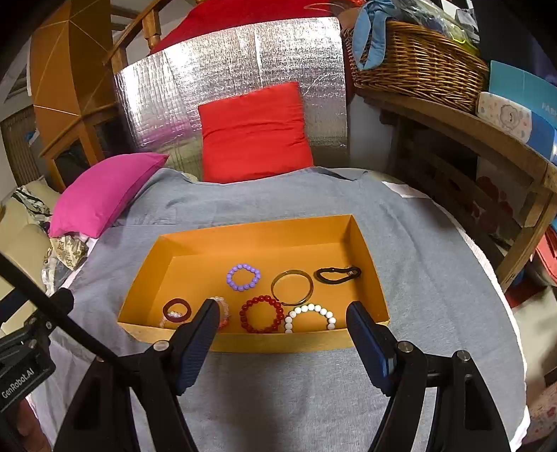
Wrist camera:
Say the depth of the spot at column 185, row 160. In m, please. Answer in JSON. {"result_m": 0.944}
Give me the depth of the spot at column 277, row 205. In m, please. Answer in JSON. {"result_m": 0.513}
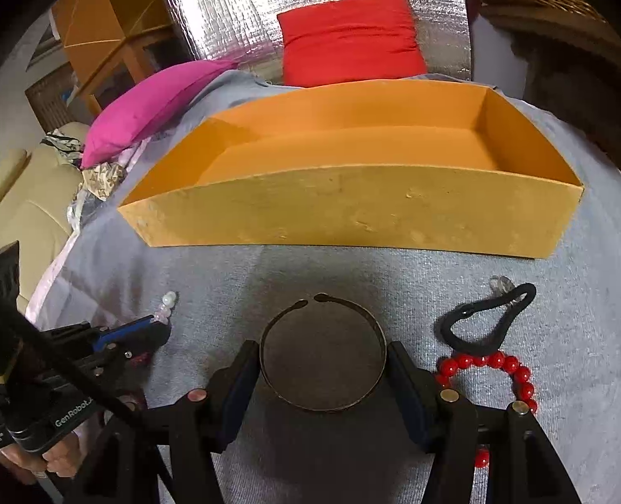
Say the depth of the spot at column 205, row 283. In m, please. Answer in JSON. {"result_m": 0.184}
Give me the depth of the spot at column 343, row 397. In m, please. Answer in JSON. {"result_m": 0.101}
